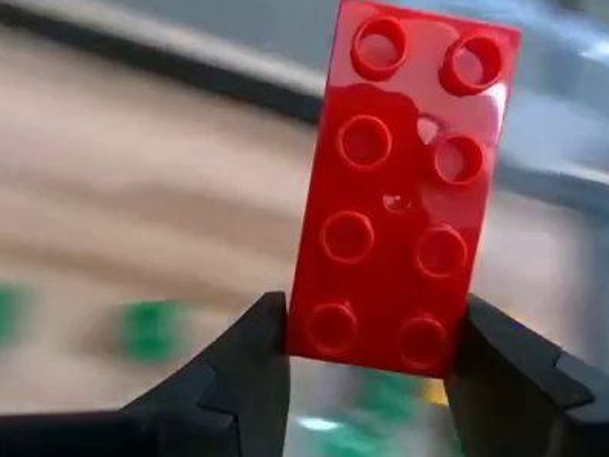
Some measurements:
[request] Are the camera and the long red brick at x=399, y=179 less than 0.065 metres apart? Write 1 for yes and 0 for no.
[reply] 0
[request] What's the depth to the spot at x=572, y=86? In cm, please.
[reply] ~45.7 centimetres.
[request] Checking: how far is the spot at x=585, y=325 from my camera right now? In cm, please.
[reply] ~36.0 centimetres.
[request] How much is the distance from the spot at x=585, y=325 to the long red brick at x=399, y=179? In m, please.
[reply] ~0.342 metres.
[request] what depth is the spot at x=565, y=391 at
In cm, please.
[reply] ~6.2 centimetres.
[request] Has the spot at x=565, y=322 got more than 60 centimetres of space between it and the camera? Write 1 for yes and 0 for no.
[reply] 0
